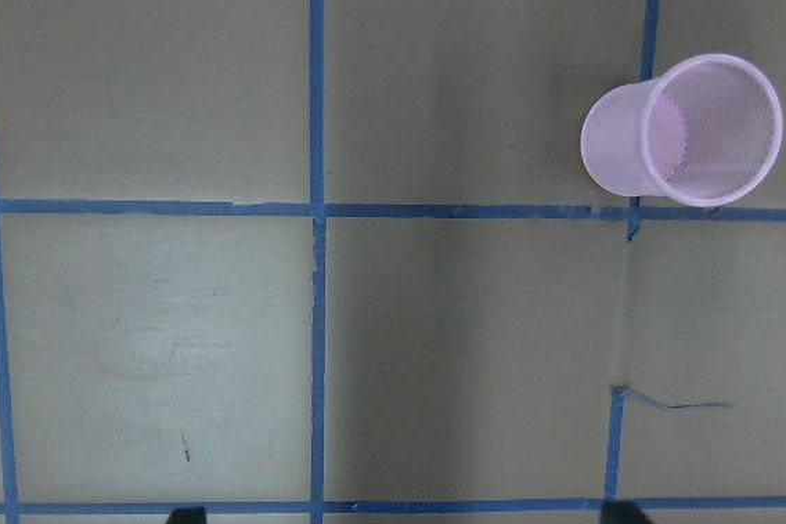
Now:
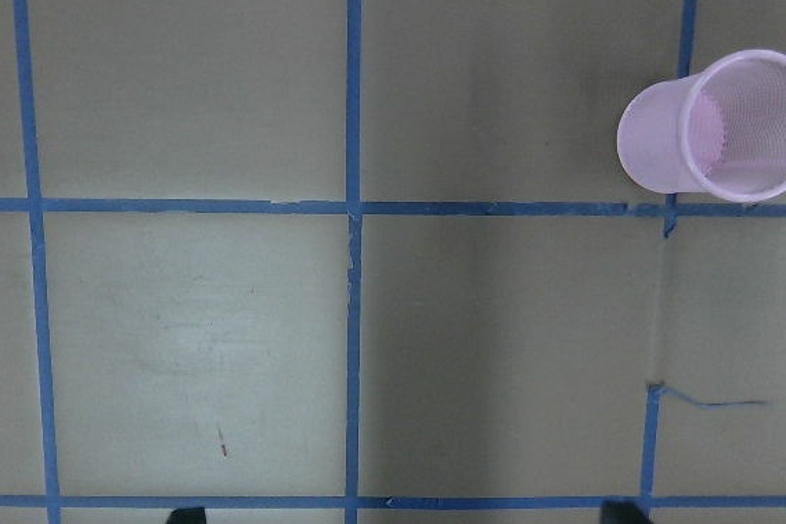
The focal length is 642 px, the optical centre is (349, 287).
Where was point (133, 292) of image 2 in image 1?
[92, 295]
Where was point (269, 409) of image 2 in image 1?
[232, 414]
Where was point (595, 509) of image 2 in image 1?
[562, 511]
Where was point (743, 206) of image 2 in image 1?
[705, 210]
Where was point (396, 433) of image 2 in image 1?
[361, 437]
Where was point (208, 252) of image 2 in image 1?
[169, 254]
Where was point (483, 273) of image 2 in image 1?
[448, 275]
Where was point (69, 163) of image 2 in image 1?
[26, 163]
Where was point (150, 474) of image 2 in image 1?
[111, 481]
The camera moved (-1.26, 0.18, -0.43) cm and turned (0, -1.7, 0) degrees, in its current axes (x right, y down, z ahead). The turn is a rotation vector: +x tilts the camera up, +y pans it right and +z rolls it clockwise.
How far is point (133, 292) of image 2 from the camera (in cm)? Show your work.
In image 1: (92, 295)
Lens distortion: small
Without the rotation = (92, 295) rotated by (0, 1.7, 0) degrees = (114, 295)
Shift in x = 114 - 133 = -19 px
Pixels from centre = 114 - 349 = -235 px
Depth = (focal length * move right - pixels from centre * move ahead) / shift = (642 * (-1.26) - (-235) * (-0.43)) / (-19) = (-808.92 - 101.05) / (-19) = -909.97 / (-19) = 47.9 cm
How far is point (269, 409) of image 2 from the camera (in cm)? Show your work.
In image 1: (232, 414)
Lens distortion: small
Without the rotation = (232, 414) rotated by (0, 1.7, 0) degrees = (252, 413)
Shift in x = 252 - 269 = -17 px
Pixels from centre = 252 - 349 = -97 px
Depth = (focal length * move right - pixels from centre * move ahead) / shift = (642 * (-1.26) - (-97) * (-0.43)) / (-17) = (-808.92 - 41.71) / (-17) = -850.63 / (-17) = 50.0 cm
